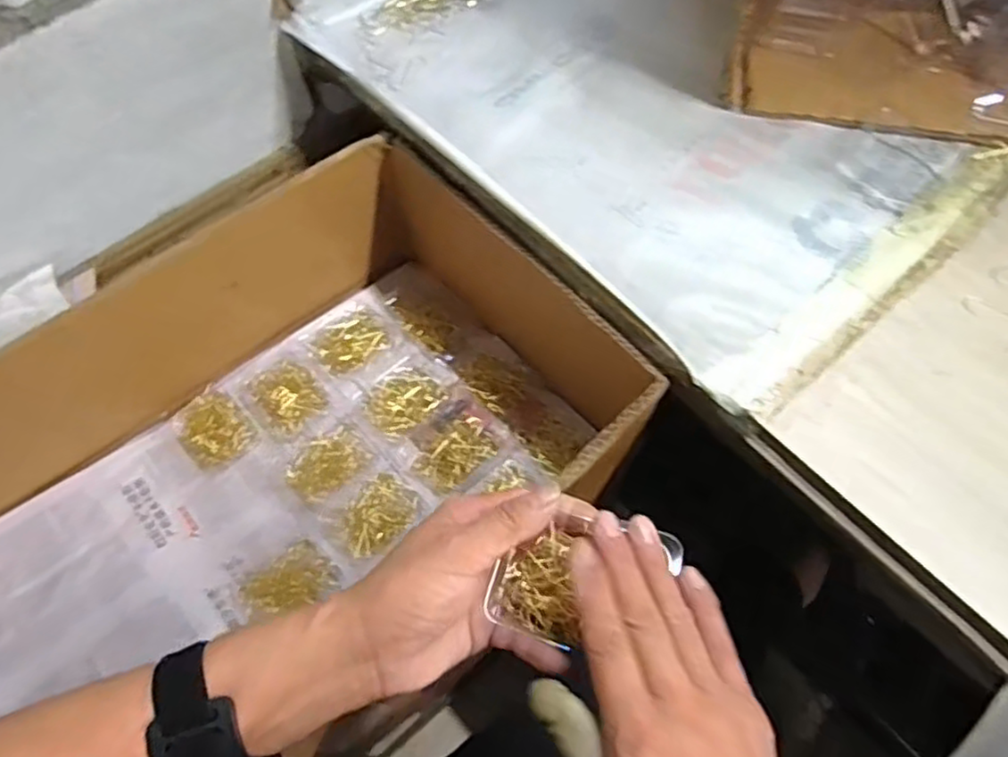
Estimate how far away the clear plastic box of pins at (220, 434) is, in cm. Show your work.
Opposite edges: (190, 402), (237, 459)
Real size: about 6.4 cm
Apparent size = sqrt((237 - 190)^2 + (459 - 402)^2) = 74 px
Focal length: about 700 px
Distance = focal length * real size / apparent size = 700 * 6.4 / 74 = 60.5 cm
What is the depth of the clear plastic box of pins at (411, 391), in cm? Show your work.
Opposite edges: (435, 363), (374, 430)
Real size: about 8.1 cm
Apparent size = sqrt((435 - 374)^2 + (430 - 363)^2) = 91 px
Distance = focal length * real size / apparent size = 700 * 8.1 / 91 = 62.3 cm
